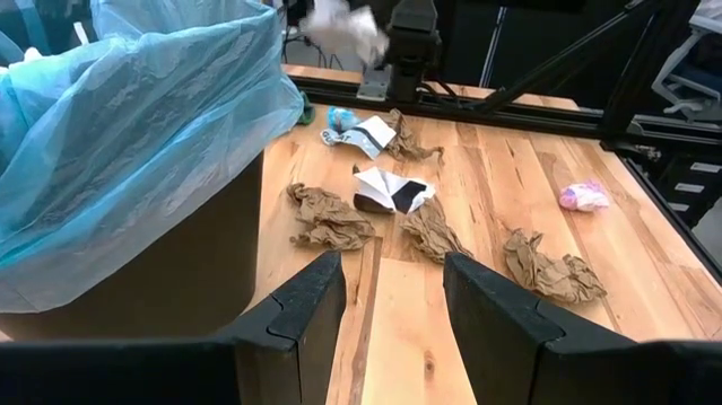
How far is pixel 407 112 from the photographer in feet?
2.155

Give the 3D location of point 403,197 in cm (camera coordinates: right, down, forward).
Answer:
(5.2, -0.5, 44.2)

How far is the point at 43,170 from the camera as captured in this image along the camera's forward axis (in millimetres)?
118

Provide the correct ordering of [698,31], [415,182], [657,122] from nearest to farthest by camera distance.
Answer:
[415,182], [657,122], [698,31]

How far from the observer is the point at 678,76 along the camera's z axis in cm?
208.4

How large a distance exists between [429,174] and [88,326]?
42.0 centimetres

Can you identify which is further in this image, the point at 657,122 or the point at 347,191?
the point at 657,122

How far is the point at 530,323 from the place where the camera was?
6.4 cm

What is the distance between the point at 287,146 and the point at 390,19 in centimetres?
25.6

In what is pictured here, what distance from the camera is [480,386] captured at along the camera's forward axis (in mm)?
82

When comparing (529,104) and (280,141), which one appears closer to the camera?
(280,141)

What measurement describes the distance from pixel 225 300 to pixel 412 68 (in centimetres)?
49.4

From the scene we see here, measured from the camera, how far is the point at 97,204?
0.137 meters

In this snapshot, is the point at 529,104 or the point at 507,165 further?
the point at 529,104

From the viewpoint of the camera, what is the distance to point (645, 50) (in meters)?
0.560

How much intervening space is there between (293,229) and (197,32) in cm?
26.8

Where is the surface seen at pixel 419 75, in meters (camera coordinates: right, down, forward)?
(0.101, -0.218, 0.627)

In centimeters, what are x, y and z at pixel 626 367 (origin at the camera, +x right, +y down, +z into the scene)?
(3.2, 2.0, 4.3)

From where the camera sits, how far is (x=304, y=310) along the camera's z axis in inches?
2.70

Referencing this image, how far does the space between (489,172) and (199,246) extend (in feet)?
1.392

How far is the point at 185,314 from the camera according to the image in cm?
24.0

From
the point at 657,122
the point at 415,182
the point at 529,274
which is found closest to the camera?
the point at 529,274

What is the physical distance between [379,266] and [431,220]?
9.0 centimetres
